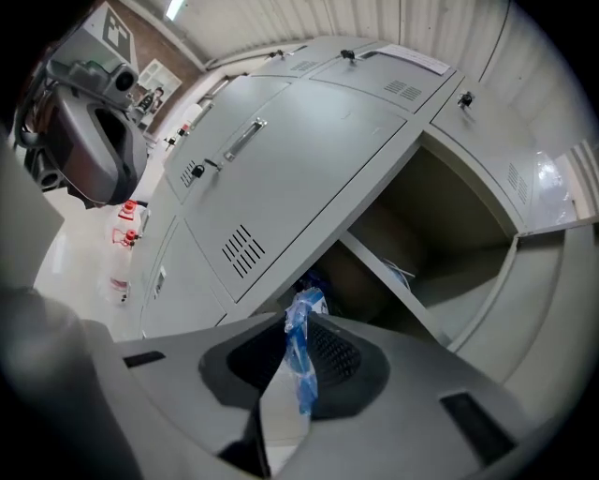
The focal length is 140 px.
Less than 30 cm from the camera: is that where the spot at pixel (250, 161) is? yep
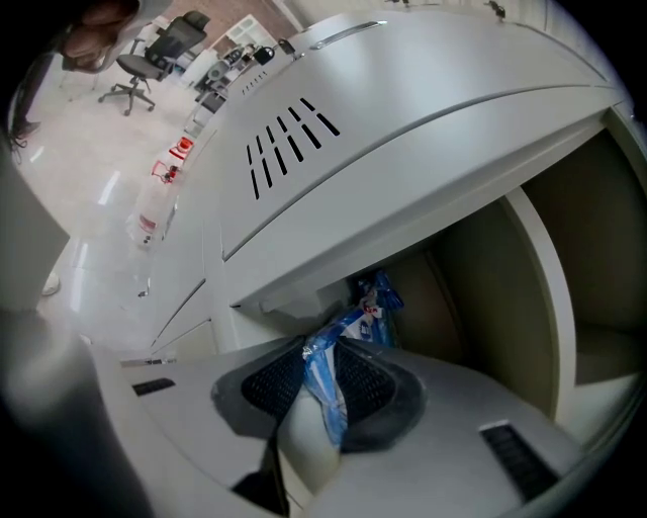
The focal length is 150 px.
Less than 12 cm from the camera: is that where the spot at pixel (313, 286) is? yep
